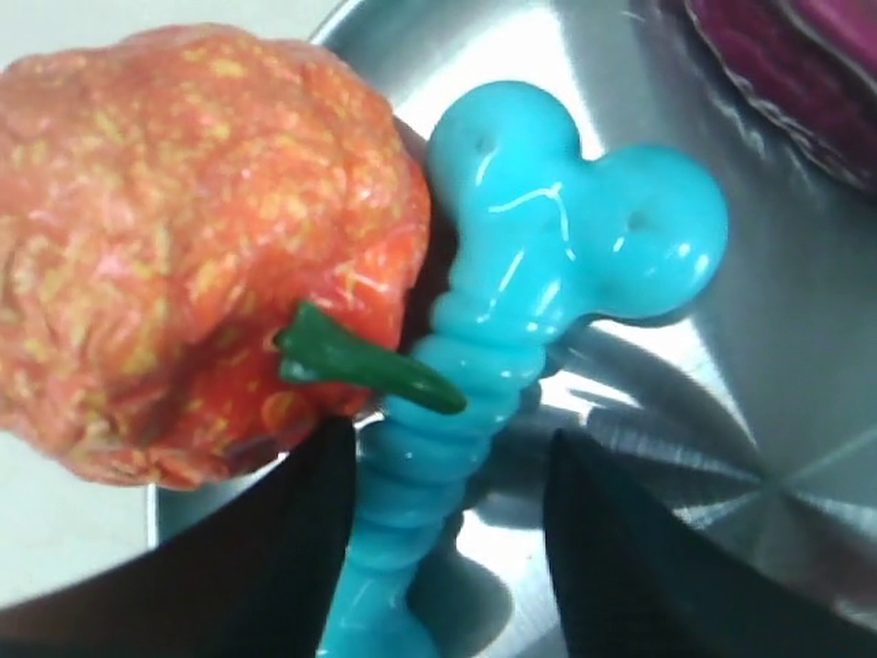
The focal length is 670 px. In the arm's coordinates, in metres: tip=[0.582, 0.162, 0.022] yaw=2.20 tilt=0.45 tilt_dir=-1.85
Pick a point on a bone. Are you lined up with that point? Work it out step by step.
Bone: pixel (478, 357)
Where the gripper would land: (445, 493)
Offset right in the picture ≈ 0.006 m
Offset up in the picture ≈ 0.025 m
Picture right, in the arm's axes = (cos(yaw), sin(yaw)) = (cos(2.20), sin(2.20)) = (-0.589, 0.808)
Picture up, in the arm's axes = (-sin(yaw), cos(yaw)) = (-0.808, -0.589)
Move = offset right * picture right + offset up * picture up = 0.006 * (-0.589, 0.808) + 0.025 * (-0.808, -0.589) = (-0.024, -0.010) m
Target = tip + move = (0.582, 0.162) + (-0.024, -0.010) = (0.558, 0.152) m
Distance to move = sqrt((-0.024)^2 + (-0.010)^2) = 0.026 m
Lined up (within 0.02 m)? 0.026 >= 0.02, so no
